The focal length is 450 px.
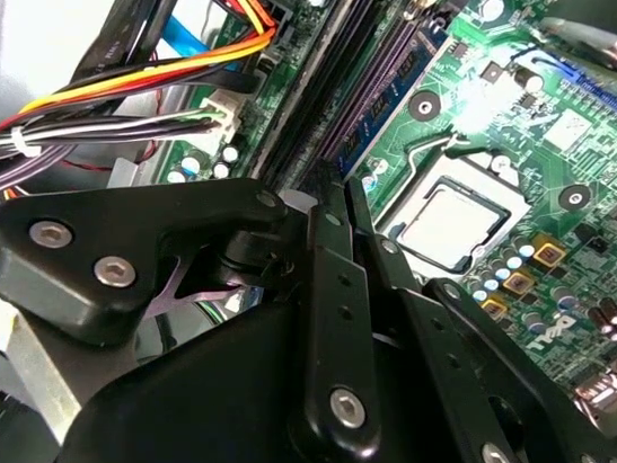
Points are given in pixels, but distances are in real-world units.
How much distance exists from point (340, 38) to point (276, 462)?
0.134 meters

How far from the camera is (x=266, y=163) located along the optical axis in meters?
0.179

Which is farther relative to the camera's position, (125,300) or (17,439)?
(17,439)

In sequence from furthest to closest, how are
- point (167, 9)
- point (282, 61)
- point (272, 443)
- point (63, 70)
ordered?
point (63, 70) → point (282, 61) → point (167, 9) → point (272, 443)

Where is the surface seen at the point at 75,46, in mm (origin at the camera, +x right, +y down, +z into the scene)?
(-100, -79, 185)

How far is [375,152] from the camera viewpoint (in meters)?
0.182

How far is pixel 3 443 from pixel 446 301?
0.750 feet

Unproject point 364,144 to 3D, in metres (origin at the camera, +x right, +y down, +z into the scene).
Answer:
(0.021, -0.033, 0.170)

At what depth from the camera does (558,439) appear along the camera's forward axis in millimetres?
86

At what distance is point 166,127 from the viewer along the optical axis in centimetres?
14.2

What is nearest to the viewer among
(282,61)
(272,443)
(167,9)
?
(272,443)

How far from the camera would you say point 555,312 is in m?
0.218

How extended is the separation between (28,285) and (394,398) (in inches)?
2.56

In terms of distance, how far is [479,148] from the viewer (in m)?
0.177

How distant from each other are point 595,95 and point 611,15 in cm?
7.4

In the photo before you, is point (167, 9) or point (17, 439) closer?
point (167, 9)

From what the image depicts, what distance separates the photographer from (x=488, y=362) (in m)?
0.108

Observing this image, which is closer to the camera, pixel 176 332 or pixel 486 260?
pixel 486 260

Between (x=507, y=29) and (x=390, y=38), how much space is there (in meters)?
0.040

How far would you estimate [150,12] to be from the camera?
0.382 ft

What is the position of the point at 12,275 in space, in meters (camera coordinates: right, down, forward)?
(-0.047, 0.007, 0.069)

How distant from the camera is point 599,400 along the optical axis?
0.776 ft
